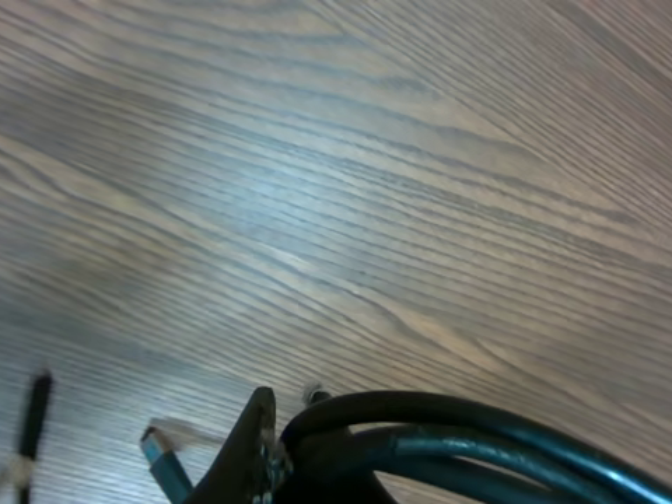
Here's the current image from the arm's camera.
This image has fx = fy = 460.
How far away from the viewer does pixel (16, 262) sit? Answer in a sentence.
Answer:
The camera sees pixel (16, 262) at a depth of 20.0 centimetres.
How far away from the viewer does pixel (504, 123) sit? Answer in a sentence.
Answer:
The camera sees pixel (504, 123) at a depth of 28.4 centimetres.
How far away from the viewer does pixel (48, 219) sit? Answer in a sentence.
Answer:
The camera sees pixel (48, 219) at a depth of 20.2 centimetres.
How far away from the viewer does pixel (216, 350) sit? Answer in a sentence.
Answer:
The camera sees pixel (216, 350) at a depth of 23.8 centimetres.
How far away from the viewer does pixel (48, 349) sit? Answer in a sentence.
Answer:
The camera sees pixel (48, 349) at a depth of 20.9 centimetres.
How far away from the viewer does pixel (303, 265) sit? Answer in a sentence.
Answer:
The camera sees pixel (303, 265) at a depth of 25.0 centimetres.
